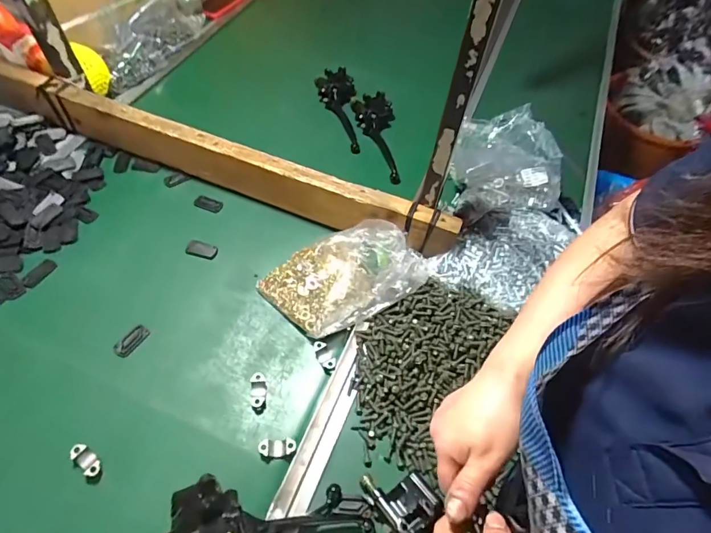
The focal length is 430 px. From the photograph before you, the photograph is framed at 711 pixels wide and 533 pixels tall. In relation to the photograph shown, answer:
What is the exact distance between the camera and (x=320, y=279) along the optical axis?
0.641 m

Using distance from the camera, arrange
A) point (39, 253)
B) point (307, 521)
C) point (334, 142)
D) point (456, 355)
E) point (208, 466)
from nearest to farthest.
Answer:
point (307, 521) < point (208, 466) < point (456, 355) < point (39, 253) < point (334, 142)

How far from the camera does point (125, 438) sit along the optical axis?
0.541 metres

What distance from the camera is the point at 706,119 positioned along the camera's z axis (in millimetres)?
1443

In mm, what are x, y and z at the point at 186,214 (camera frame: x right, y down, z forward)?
(-286, -88, 729)

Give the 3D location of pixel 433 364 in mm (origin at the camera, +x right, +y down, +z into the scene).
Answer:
(105, 133, 585)

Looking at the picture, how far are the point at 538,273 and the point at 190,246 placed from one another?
55.1 cm

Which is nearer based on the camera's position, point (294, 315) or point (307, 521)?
point (307, 521)

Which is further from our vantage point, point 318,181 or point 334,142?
point 334,142

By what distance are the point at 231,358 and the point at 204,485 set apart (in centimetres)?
17.4

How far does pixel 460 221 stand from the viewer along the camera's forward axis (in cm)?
64.2

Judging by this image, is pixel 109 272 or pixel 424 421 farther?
pixel 109 272

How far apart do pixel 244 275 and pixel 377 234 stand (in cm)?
22.3

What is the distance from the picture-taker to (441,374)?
58.3 cm

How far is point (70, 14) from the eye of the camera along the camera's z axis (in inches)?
37.79

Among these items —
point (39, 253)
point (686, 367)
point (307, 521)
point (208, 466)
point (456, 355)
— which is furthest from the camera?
point (39, 253)

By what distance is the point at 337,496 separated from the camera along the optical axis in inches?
19.83

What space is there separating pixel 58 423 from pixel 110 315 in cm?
15.0

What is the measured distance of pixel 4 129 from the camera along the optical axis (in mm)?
765

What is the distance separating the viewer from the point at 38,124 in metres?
0.797

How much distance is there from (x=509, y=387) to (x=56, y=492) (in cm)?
53.4

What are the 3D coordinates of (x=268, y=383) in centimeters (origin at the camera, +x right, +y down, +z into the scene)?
(-11.7, 15.8, 58.2)

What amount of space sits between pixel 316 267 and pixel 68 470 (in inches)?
15.83
